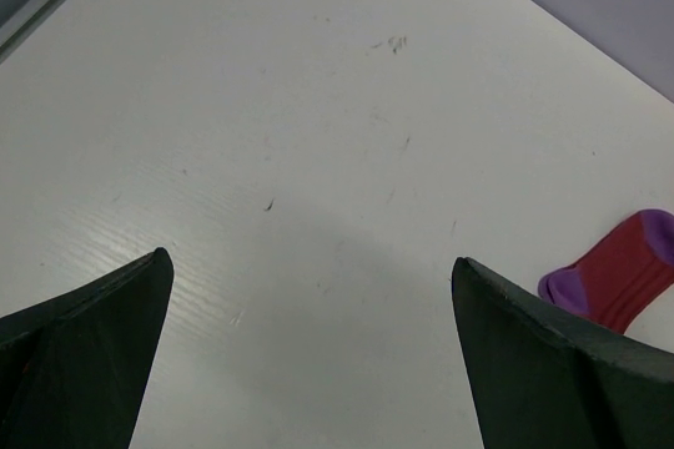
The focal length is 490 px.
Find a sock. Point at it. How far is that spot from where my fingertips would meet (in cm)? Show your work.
Where the fingertips would meet: pixel (310, 265), depth ≈ 14.9 cm
Sock: pixel (644, 255), depth ≈ 47.5 cm
Forward = object depth − fingertip depth = 47.5 − 14.9 = 32.6 cm
Right of the fingertips ≈ 31.4 cm
Down from the fingertips ≈ 2.9 cm
Total distance = √(forward² + right² + down²) = √(32.6² + 31.4² + 2.9²) = 45.4 cm
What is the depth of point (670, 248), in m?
0.487
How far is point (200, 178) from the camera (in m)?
0.371
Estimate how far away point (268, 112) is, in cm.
40.6
